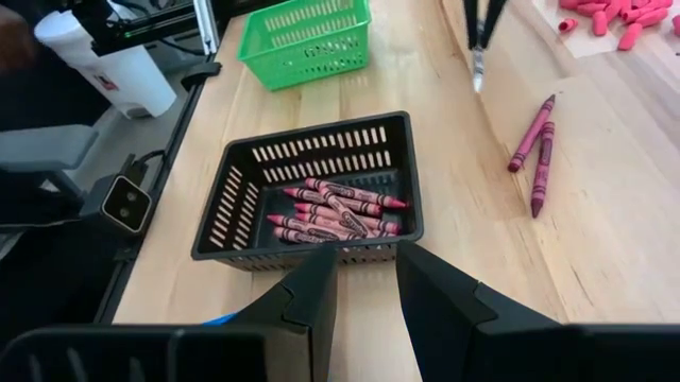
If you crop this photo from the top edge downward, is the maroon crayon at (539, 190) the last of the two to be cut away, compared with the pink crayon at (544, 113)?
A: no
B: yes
B
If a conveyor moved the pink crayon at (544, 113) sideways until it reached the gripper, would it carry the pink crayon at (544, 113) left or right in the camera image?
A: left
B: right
A
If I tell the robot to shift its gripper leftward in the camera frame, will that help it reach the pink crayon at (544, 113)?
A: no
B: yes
A
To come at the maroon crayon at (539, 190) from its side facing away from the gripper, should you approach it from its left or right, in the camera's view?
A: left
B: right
B
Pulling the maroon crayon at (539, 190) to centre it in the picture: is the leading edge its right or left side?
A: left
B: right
A
